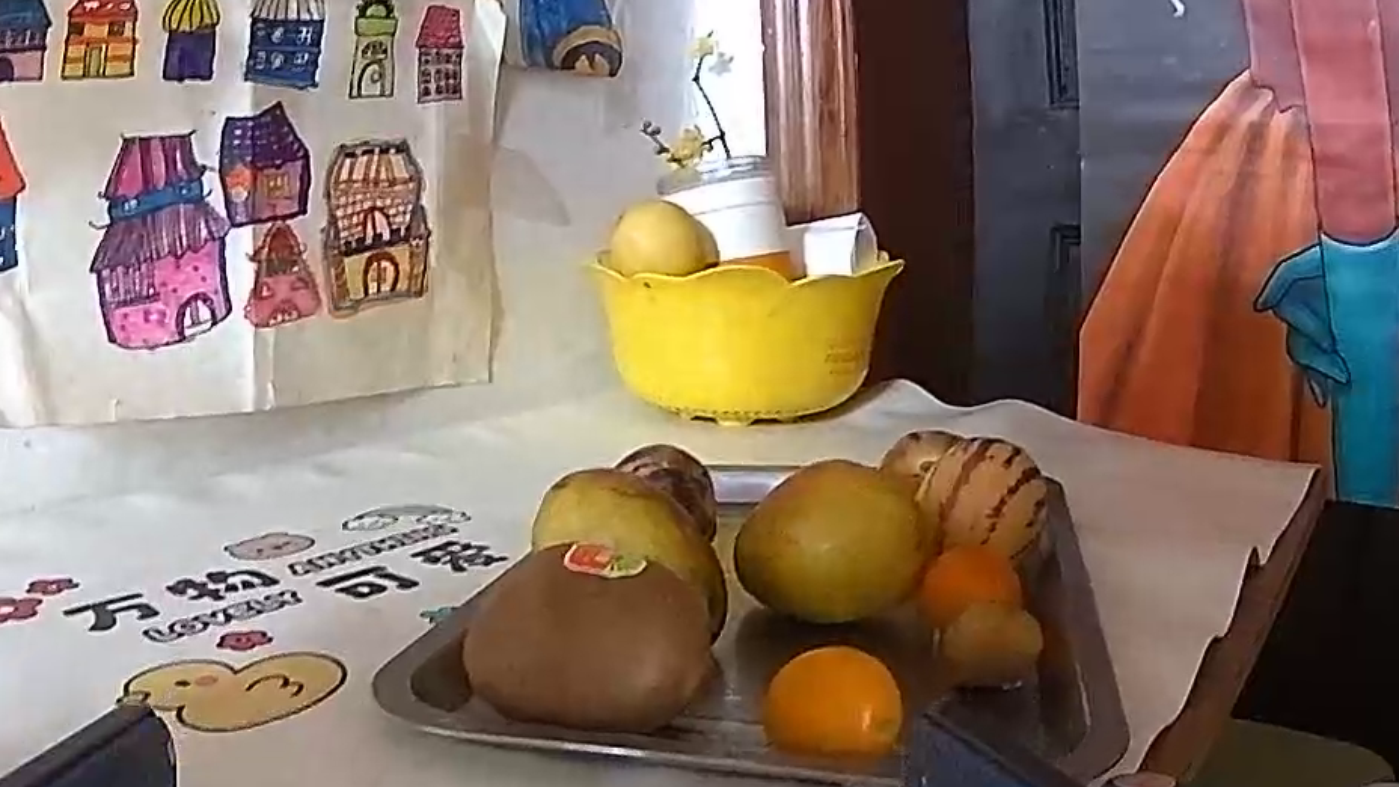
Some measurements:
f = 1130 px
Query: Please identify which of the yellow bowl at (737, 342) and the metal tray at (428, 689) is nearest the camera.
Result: The metal tray
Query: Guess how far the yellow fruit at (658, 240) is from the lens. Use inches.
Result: Roughly 25.8 inches
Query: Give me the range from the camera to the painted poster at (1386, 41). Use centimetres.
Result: Roughly 66.3 centimetres
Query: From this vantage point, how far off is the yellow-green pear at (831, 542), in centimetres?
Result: Roughly 35.3 centimetres
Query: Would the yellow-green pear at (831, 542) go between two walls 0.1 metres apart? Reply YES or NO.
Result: YES
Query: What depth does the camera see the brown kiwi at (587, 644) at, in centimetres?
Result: Roughly 28.2 centimetres
